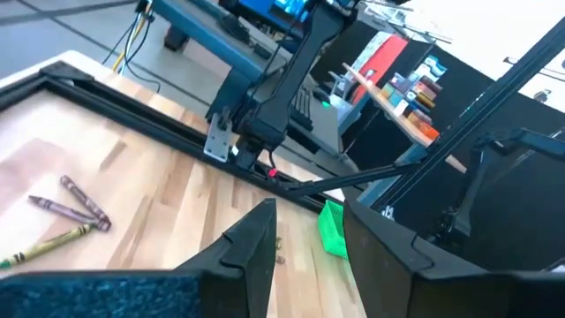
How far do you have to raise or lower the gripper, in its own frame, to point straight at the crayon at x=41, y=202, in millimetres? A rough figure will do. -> down: 104
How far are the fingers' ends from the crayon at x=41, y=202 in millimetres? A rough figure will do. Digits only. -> 376
